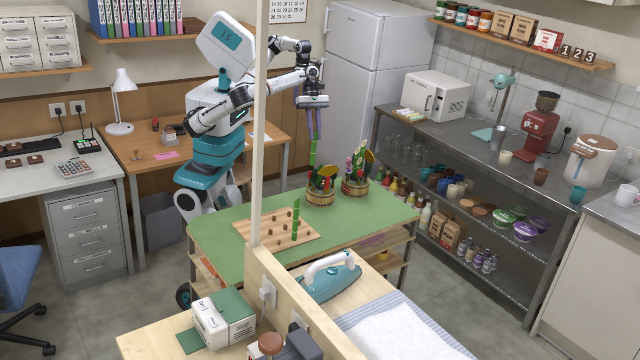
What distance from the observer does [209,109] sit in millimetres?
1922

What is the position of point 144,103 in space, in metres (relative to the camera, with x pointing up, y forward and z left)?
(0.498, 3.115, 1.142)

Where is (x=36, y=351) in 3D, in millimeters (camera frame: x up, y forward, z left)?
(-851, 2374, 1406)

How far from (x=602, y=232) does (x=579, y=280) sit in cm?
30.4

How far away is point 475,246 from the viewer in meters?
3.096

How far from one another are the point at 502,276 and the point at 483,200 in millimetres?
490

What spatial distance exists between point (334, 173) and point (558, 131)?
170.7cm

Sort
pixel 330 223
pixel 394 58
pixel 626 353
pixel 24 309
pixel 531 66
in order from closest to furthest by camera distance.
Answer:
1. pixel 330 223
2. pixel 626 353
3. pixel 24 309
4. pixel 531 66
5. pixel 394 58

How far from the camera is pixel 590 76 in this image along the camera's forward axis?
275.1 cm

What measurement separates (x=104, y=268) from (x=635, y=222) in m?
2.776

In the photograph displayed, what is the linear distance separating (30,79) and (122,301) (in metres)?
1.345

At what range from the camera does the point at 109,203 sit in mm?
2586

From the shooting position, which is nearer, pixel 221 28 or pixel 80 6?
pixel 221 28

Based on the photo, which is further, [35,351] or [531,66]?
[531,66]

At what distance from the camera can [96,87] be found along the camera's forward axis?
9.499 ft

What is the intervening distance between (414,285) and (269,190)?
1448 millimetres

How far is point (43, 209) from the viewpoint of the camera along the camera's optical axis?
2.568 meters

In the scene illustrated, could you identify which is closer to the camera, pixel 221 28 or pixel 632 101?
pixel 221 28

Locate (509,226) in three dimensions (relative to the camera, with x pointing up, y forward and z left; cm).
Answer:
(-27.7, 285.4, -113.0)

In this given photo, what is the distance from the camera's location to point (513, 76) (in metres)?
2.947

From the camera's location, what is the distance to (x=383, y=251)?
2274mm

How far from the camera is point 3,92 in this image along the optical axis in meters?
2.623

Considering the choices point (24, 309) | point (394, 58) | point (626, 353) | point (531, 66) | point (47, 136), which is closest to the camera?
point (626, 353)
